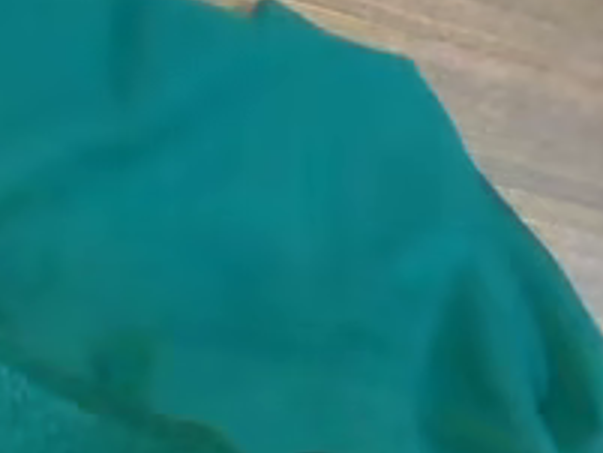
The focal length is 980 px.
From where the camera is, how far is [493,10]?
509 mm

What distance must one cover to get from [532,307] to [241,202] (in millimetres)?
138

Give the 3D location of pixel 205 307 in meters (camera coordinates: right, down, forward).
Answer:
(-0.036, 0.030, 0.362)

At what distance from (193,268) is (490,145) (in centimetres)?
18.0

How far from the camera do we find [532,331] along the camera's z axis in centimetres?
43.5

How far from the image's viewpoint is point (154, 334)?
348 mm

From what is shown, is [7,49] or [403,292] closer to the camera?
[7,49]

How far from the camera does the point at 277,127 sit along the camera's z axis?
399mm

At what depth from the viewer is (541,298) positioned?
1.443 ft

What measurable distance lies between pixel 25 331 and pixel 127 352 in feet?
0.127

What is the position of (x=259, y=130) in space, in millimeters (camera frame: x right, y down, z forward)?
(-18, -38, 393)

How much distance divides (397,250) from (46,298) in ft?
0.497

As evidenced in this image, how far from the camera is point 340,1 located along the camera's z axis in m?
0.458

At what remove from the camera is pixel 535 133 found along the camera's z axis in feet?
1.643

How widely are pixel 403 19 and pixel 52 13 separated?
0.182m

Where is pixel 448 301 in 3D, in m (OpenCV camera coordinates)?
(0.057, 0.031, 0.420)

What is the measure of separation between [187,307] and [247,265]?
3.1 cm

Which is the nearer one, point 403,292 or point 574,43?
point 403,292

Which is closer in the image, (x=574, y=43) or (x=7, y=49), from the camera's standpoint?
(x=7, y=49)

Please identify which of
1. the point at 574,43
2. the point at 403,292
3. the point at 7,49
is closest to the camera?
the point at 7,49

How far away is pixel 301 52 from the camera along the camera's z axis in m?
0.416

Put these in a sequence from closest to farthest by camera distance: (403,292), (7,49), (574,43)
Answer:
(7,49) → (403,292) → (574,43)

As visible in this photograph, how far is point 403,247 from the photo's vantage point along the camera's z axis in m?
0.415
